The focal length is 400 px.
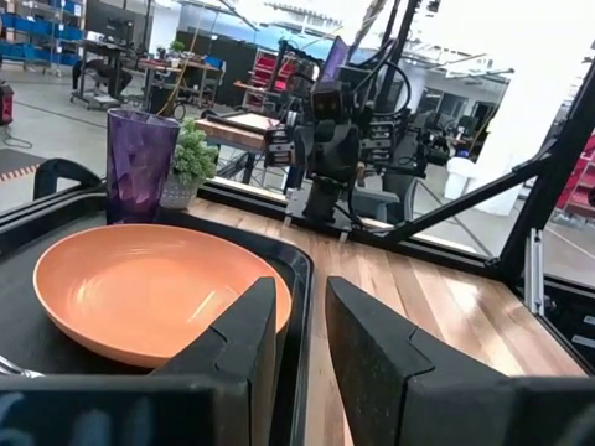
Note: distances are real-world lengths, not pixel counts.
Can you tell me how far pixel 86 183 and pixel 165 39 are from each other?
5.09 metres

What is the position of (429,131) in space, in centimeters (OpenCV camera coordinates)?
(56.6, -39.4, 178.0)

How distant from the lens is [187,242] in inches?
19.94

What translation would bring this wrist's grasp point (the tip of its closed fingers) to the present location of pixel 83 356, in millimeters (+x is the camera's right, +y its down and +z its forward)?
(-175, 88, 200)

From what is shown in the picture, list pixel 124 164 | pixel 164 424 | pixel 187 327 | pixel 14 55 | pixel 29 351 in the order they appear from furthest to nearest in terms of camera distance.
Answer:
pixel 14 55 > pixel 124 164 > pixel 187 327 > pixel 29 351 > pixel 164 424

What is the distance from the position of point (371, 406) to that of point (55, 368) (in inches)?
11.94

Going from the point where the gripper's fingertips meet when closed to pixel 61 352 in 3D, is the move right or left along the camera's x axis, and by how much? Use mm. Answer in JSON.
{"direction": "left", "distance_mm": 193}

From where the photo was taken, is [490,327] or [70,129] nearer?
[490,327]

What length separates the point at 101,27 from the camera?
4.90 m

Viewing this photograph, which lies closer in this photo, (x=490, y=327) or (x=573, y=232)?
(x=490, y=327)

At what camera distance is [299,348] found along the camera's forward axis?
378 mm

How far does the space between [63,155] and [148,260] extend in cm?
361.2

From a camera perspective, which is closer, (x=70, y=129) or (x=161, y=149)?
(x=161, y=149)

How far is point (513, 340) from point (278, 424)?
0.40m

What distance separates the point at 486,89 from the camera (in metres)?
4.69

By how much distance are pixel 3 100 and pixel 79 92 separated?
5.382ft

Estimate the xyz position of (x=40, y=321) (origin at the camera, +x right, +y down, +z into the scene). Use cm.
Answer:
(-22.5, 8.6, 33.2)

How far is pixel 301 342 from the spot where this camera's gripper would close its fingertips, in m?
0.29

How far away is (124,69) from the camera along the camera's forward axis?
511.8cm

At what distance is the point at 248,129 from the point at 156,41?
12.797ft

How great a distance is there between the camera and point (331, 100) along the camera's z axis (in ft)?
1.87

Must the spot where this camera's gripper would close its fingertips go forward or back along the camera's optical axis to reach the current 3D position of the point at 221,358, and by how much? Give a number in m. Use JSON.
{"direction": "back", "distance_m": 0.048}

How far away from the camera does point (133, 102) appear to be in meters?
5.26

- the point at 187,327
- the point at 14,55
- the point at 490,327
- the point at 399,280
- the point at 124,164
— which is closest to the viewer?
the point at 187,327

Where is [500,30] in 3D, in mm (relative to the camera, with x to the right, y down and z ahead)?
(2157, -2062, 4444)

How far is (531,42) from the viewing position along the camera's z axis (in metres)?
4.36

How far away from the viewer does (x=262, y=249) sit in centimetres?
60.1
